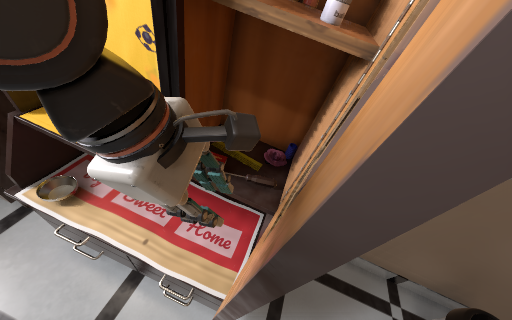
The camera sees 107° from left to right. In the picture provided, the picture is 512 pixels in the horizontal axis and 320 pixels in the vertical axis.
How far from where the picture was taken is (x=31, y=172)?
0.58 metres

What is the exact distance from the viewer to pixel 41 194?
56.1 centimetres

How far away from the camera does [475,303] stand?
920mm

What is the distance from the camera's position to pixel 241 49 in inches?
19.78

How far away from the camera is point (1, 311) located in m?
0.63

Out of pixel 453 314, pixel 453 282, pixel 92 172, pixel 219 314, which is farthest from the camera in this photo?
pixel 453 282

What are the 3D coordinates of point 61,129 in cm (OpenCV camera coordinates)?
(-9.8, -1.5, 9.6)

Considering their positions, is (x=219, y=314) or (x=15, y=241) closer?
(x=219, y=314)

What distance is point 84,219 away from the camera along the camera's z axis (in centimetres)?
55.9

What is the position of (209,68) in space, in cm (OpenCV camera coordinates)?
(-10.9, -21.5, 44.7)

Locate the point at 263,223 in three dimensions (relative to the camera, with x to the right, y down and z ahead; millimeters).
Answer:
(27, 229, 686)

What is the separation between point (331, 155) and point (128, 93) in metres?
0.12

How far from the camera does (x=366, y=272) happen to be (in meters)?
1.03

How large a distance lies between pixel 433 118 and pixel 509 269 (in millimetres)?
1239

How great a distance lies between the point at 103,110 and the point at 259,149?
1.793 feet

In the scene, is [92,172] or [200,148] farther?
[200,148]

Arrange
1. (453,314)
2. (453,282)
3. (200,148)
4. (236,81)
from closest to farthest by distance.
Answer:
(200,148), (236,81), (453,314), (453,282)

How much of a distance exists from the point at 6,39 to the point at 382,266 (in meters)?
1.31

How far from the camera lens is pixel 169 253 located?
554 millimetres

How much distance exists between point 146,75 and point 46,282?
2.856 ft

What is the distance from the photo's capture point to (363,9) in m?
0.38

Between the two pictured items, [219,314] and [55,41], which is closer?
[55,41]
